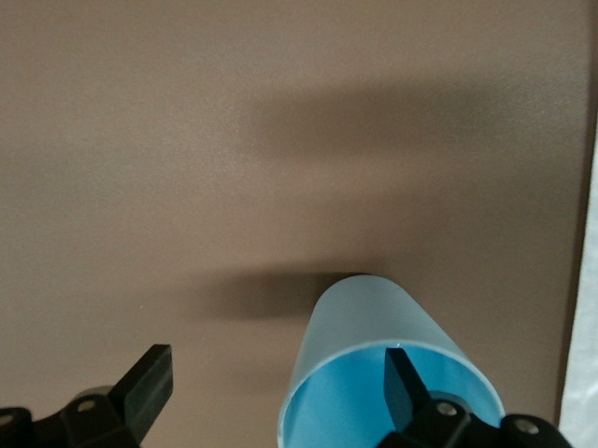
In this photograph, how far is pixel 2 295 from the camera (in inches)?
8.29

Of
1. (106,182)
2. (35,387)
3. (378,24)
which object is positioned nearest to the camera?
(378,24)

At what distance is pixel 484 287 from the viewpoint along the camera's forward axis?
19.4 cm

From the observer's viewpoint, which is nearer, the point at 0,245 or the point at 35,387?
the point at 0,245

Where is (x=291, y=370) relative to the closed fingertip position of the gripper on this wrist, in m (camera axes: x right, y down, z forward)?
(0.004, 0.021, 0.048)

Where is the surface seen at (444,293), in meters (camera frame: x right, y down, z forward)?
(0.077, 0.036, 0.196)

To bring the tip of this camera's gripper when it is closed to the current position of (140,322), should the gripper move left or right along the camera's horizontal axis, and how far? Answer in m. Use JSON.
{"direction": "left", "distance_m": 0.084}

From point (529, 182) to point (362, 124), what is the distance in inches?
3.49

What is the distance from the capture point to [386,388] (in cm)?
14.7

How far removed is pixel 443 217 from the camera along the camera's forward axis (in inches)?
7.31

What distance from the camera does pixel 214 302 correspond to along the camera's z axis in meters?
0.20

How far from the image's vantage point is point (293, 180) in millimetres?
185

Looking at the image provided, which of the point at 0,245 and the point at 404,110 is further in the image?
the point at 0,245

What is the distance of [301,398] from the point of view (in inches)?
6.34

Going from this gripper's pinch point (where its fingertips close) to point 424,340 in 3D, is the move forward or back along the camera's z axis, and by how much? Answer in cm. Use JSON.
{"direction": "back", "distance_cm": 3.7}

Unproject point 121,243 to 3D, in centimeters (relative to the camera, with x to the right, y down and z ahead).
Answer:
(-10.0, 0.8, 19.9)

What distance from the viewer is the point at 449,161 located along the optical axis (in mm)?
179

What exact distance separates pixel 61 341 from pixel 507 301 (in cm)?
25.9

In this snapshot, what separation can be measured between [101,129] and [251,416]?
186 millimetres

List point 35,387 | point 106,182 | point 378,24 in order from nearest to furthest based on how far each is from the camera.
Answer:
point 378,24 → point 106,182 → point 35,387

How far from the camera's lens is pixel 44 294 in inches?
8.23

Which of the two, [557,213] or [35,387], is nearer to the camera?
[557,213]

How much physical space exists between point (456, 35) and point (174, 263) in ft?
0.60

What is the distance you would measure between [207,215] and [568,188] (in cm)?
18.4

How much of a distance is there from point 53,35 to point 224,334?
17.6cm

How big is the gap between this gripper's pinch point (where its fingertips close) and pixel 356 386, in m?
0.05

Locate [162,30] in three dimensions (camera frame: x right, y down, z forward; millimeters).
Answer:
(-67, -94, 171)
